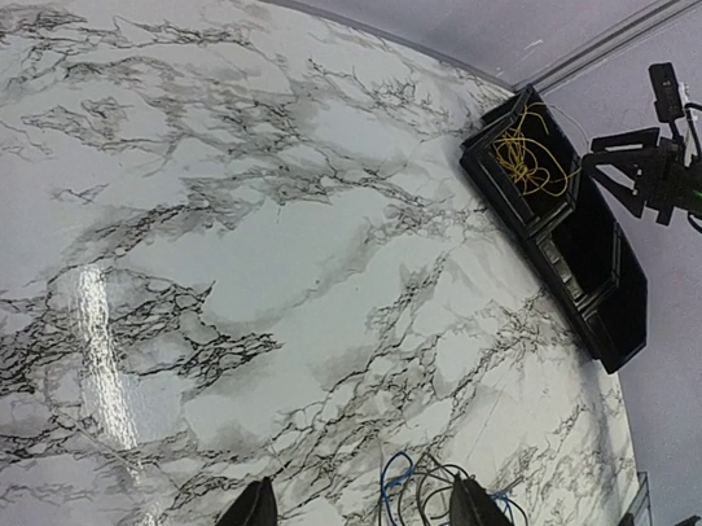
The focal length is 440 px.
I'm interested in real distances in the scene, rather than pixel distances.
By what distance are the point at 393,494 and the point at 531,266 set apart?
33.1cm

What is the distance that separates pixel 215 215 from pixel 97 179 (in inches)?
3.16

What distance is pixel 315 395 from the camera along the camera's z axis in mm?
275

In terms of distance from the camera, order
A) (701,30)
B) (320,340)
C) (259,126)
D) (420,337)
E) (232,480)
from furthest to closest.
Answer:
(701,30), (420,337), (259,126), (320,340), (232,480)

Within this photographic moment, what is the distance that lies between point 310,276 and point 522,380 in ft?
0.856

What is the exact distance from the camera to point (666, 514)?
21.60 inches

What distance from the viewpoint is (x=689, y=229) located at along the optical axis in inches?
21.18

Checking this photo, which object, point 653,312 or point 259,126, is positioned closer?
point 259,126

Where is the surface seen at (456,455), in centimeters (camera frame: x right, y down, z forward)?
(8.7, 15.9, 33.1)

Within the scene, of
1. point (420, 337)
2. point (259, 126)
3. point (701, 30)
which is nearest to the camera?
point (259, 126)

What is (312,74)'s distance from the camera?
1.229 ft

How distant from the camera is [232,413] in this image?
0.238 metres

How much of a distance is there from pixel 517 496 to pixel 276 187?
1.168ft

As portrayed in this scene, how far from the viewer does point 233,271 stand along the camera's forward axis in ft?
0.882

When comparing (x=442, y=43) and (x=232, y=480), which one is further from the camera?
(x=442, y=43)

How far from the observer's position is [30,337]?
183mm

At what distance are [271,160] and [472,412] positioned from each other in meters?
0.268

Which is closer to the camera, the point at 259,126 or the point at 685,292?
the point at 259,126

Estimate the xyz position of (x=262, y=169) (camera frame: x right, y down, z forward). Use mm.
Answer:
(-64, -68, 308)

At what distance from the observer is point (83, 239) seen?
216 millimetres

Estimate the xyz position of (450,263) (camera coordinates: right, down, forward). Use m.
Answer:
(0.093, 0.000, 0.402)

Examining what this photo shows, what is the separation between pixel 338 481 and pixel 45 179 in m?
0.262

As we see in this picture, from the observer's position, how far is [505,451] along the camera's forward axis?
36.9 centimetres
